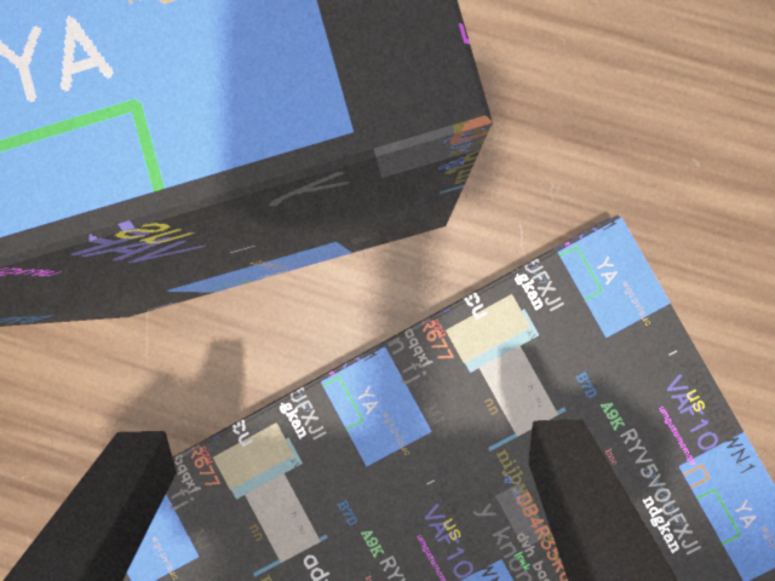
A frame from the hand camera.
how do i move the hand so it points straight at the box @ (219, 143), left/right and up/down
Answer: Shift it 0.013 meters to the left and 0.060 meters up.
To line the hand up with pixel (377, 470), how far left or right, and how far up or down?
Answer: Approximately 0.004 meters to the right and 0.035 meters down.
How far does the TCP still need to travel forward to reach the level of the book @ (457, 443)?
Answer: Close to 0.033 meters.
Left/right offset of the book @ (457, 443) with respect to the end effector?
Answer: About 0.026 meters to the right.
Are the gripper fingertips closer than 0.1 meters to pixel (608, 340)? (yes/no)
Answer: yes
does the gripper need to shift left to line up with pixel (770, 426)
(yes/no)
Answer: no
Along the line the hand is pointing, how far ahead of the fingertips does pixel (377, 470) lie?
Answer: Close to 0.031 meters.
